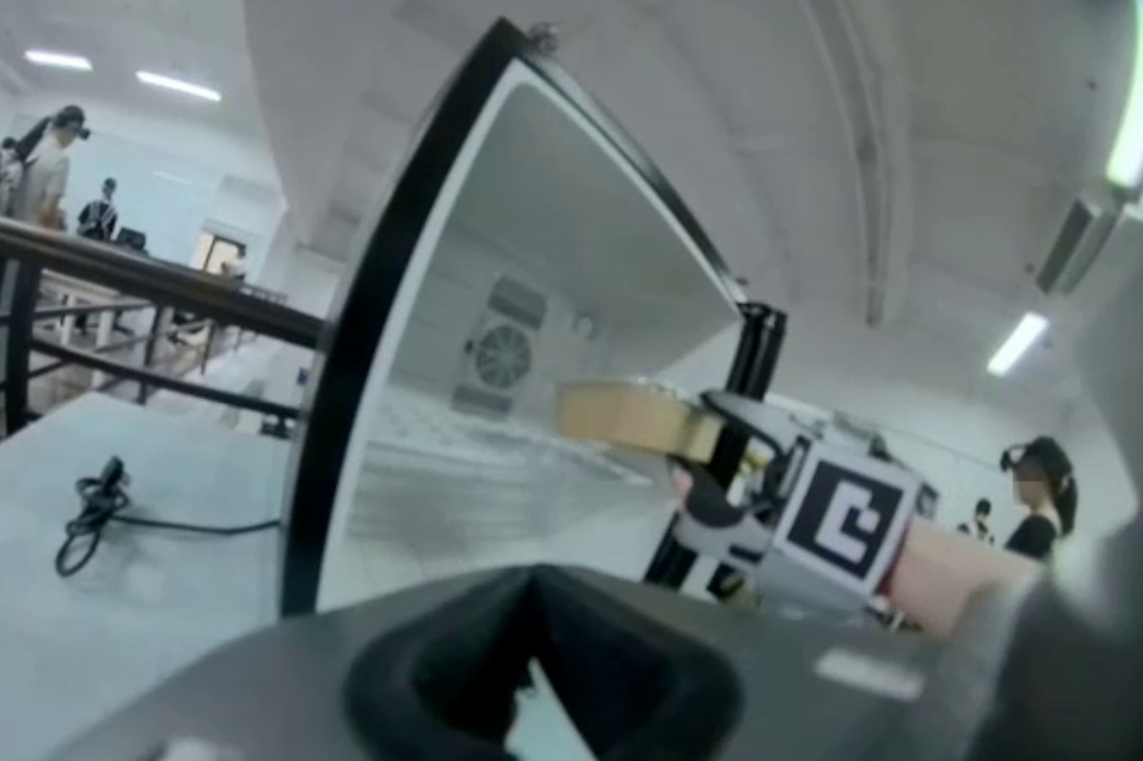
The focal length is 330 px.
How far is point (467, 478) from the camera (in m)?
0.417
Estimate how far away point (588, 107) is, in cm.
15.7
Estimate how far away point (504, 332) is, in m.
0.397
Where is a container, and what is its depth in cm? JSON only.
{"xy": [632, 419], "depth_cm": 21.4}
